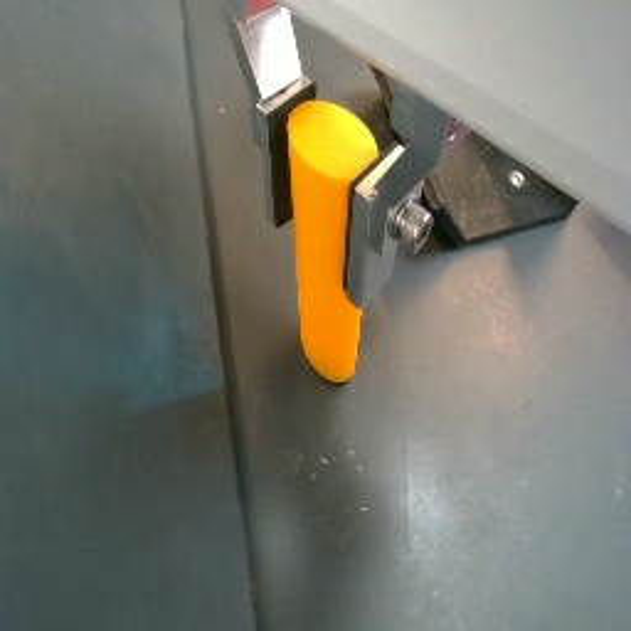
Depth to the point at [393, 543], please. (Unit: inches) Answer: 6.7 in.
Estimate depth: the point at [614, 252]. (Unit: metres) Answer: 0.233 m.
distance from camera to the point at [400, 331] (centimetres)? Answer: 21.2 cm.
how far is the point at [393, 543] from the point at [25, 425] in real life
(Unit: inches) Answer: 5.7 in.
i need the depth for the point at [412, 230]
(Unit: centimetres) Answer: 11.5 cm.
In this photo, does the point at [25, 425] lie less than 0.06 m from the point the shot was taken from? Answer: No.
